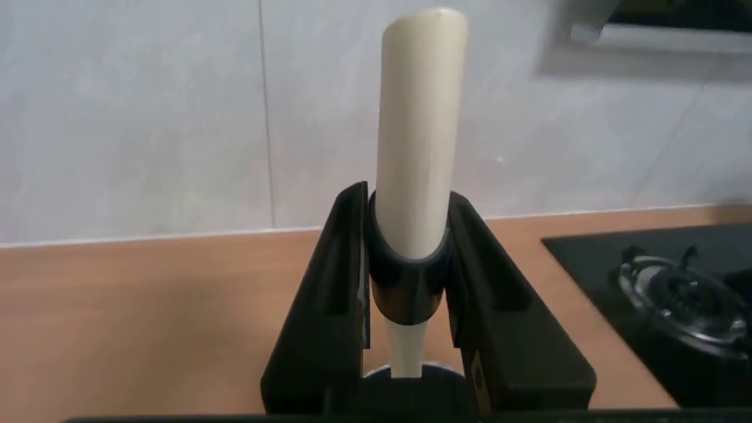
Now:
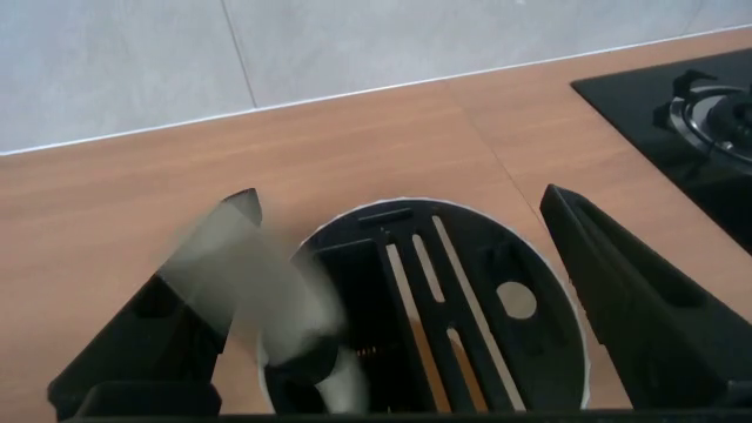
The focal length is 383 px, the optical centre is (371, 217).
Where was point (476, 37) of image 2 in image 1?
[465, 193]
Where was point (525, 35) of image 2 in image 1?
[505, 196]
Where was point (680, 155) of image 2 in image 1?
[629, 316]
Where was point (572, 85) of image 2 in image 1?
[542, 240]
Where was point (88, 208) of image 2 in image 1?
[112, 308]
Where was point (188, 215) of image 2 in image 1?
[205, 326]
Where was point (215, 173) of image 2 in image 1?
[232, 287]
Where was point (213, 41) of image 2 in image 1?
[251, 174]
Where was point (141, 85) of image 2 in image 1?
[179, 199]
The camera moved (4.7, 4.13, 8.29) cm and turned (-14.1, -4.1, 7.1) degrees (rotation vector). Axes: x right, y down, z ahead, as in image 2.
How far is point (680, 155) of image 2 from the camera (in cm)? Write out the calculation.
In image 1: (629, 316)
Lens distortion: too large to triangulate
Depth by eye: about 51.1 cm
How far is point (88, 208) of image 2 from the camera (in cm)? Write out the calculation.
In image 1: (112, 308)
Lens distortion: small
Corrected for the turn = (112, 308) rotated by (14.1, 4.1, -7.1) degrees = (165, 238)
Shift in x = 165 - 88 = 77 px
Pixels from centre = 165 - 371 = -206 px
Depth = (focal length * move right - pixels from centre * move ahead) / shift = (383 * 4.7 - (-206) * 8.29) / 77 = (1800.1 - (-1707.74)) / 77 = 3507.84 / 77 = 45.6 cm
